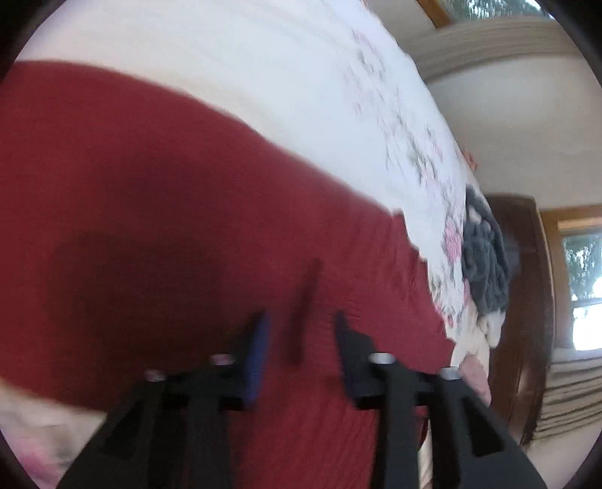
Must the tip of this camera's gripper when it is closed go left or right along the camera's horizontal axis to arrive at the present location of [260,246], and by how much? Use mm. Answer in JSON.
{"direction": "left", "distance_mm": 21}

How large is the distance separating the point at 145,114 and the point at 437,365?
48.5 centimetres

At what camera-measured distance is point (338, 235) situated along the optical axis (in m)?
0.170

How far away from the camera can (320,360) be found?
0.140m

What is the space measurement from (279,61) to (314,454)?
344 millimetres

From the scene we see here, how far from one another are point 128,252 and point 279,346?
9.2cm

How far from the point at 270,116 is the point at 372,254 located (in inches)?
5.67

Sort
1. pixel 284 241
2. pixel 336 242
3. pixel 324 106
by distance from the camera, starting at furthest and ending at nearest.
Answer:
pixel 324 106, pixel 336 242, pixel 284 241

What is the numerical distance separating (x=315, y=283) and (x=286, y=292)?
2.3 cm

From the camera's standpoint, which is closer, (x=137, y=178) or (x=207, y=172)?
(x=137, y=178)

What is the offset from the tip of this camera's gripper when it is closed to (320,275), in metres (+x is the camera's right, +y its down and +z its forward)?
(0.013, -0.022, 0.019)

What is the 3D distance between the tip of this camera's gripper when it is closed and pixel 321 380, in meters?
0.052

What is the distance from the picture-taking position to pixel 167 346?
77mm

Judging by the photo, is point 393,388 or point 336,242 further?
point 336,242

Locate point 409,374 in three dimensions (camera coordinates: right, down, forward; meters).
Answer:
(0.038, 0.042, 0.067)

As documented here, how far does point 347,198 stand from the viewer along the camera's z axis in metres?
0.188

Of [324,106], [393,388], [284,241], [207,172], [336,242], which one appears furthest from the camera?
[324,106]

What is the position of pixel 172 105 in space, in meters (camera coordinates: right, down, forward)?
(-0.066, -0.078, 0.087)

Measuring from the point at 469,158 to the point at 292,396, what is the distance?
1.938 m

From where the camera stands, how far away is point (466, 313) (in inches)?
23.64

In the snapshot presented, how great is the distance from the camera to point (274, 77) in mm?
158

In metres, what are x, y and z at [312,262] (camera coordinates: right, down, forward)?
(0.008, 0.004, 0.147)

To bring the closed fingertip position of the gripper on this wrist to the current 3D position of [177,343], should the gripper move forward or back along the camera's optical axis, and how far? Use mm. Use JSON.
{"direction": "back", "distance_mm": 50}

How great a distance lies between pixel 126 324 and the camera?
6.6 cm

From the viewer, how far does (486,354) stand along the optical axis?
2.285 feet

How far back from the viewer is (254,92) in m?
0.139
